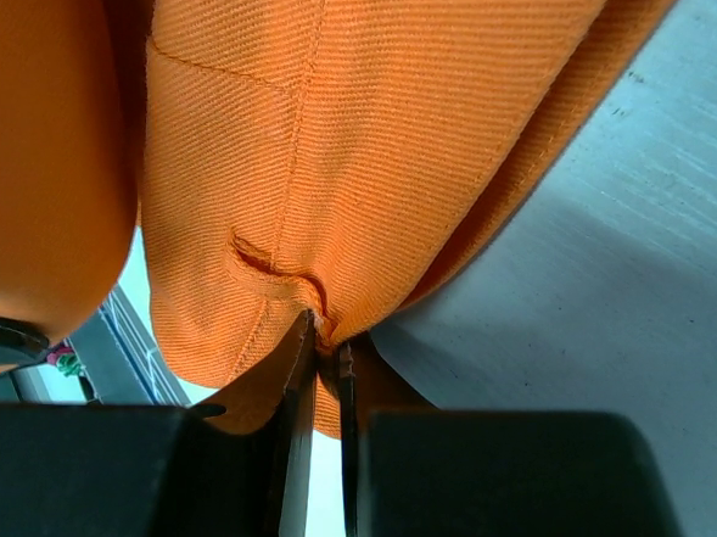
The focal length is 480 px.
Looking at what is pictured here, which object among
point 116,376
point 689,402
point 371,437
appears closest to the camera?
point 371,437

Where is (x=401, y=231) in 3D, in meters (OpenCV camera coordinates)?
(0.009, -0.008, 0.099)

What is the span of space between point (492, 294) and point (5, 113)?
10.6cm

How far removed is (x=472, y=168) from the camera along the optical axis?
0.085 meters

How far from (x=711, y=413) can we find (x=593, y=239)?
1.32 inches

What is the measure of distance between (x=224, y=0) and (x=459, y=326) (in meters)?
0.088

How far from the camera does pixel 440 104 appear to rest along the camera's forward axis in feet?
0.272

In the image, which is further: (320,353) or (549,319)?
(320,353)

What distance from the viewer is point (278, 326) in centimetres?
14.9

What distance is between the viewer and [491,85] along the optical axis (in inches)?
3.00

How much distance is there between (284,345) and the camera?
11.4cm

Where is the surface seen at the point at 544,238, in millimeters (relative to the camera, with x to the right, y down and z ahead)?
(35, -6, 90)

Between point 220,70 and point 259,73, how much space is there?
0.43 inches

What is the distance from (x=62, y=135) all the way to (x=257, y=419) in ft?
0.266

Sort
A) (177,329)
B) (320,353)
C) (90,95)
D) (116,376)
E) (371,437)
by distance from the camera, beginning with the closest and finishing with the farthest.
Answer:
(371,437) < (90,95) < (320,353) < (177,329) < (116,376)

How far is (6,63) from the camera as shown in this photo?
0.090m

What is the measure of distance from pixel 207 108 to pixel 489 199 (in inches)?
2.80

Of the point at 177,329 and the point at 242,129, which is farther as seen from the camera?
the point at 177,329

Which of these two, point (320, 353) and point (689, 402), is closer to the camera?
point (689, 402)

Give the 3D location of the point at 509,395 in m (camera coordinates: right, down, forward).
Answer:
(0.035, 0.029, 0.109)

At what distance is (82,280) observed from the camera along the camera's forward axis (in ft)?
0.406

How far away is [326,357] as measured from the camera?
133 millimetres

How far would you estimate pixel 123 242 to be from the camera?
0.447ft
